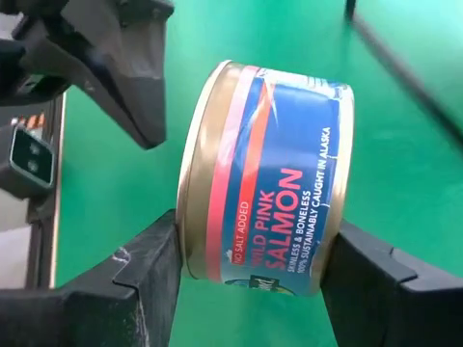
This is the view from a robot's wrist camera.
Judging from the image, the salmon can @ (267, 173) is about 6.9 cm long.
The salmon can @ (267, 173) is roughly 4.5 cm across.
